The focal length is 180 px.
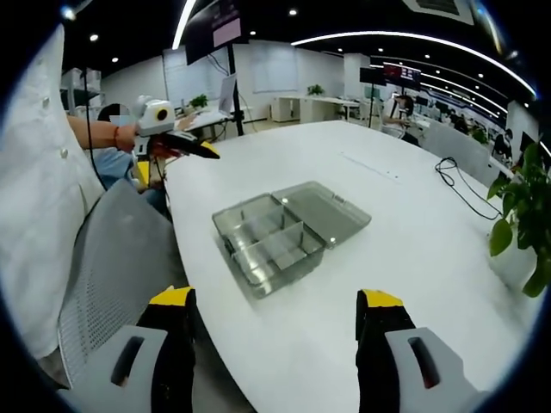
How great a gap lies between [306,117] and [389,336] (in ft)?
14.232

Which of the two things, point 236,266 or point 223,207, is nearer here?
point 236,266

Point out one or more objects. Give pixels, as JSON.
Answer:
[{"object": "box", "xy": [280, 233]}, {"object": "mesh chair", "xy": [113, 268]}]

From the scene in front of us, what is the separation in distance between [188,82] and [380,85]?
4628 mm

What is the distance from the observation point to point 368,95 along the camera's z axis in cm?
281.4

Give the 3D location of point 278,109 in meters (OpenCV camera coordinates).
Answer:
(0.065, -2.730, 4.388)

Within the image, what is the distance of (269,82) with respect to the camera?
4.315m

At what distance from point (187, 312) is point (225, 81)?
3.806 ft

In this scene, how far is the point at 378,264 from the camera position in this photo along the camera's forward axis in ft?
0.822

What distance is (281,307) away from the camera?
0.214 metres

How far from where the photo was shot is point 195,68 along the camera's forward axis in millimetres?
3395

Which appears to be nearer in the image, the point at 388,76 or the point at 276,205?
the point at 276,205

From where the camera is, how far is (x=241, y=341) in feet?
0.581

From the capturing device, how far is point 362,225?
0.280 m

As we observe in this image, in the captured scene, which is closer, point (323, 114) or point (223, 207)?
point (223, 207)

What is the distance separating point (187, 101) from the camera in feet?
12.440

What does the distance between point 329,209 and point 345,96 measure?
4.953m

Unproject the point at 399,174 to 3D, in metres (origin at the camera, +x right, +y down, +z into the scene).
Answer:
(0.407, -0.120, 0.492)
